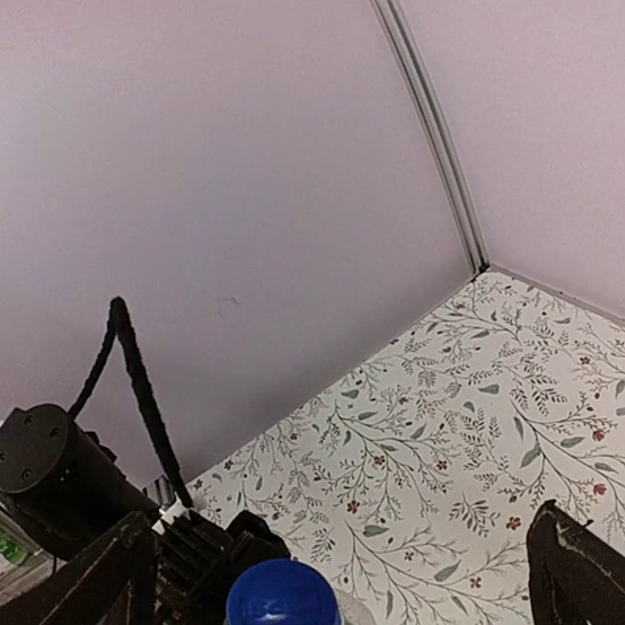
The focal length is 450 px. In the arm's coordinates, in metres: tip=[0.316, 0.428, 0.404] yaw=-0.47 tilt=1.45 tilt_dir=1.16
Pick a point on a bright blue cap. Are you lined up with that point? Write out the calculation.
Bright blue cap: pixel (279, 592)
Spot straight below the gripper: below the image
Offset right in the image ≈ -0.025 m
Offset up in the image ≈ -0.006 m (measured in the arm's xy plane; from this camera angle, the point appears above the landing spot)
Image right, in the arm's axes = (cos(yaw), sin(yaw)) = (cos(-0.47), sin(-0.47)) = (0.892, -0.453)
Image up, in the arm's axes = (-sin(yaw), cos(yaw)) = (0.453, 0.892)
Move = offset right · image right + offset up · image up = -0.025 · (0.892, -0.453) + (-0.006) · (0.453, 0.892) = (-0.025, 0.006) m
New position = tip + move = (0.316, 0.428) + (-0.025, 0.006) = (0.291, 0.434) m
Length of the move = √((-0.025)² + 0.006²) = 0.026 m
Lined up (within 0.02 m)? 0.026 ≥ 0.02, so no
